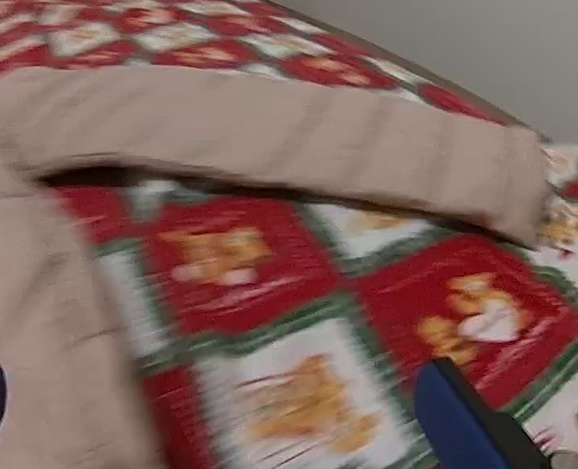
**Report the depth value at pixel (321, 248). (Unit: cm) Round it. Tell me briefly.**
Pixel (321, 248) is at a depth of 25cm.

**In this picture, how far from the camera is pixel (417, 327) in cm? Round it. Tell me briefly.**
The image puts pixel (417, 327) at a depth of 21cm.

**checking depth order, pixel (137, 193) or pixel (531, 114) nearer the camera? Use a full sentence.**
Between pixel (137, 193) and pixel (531, 114), the one closer to the camera is pixel (137, 193).

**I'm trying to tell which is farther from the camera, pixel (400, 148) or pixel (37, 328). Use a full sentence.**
Measured from the camera, the farther of pixel (400, 148) and pixel (37, 328) is pixel (400, 148).

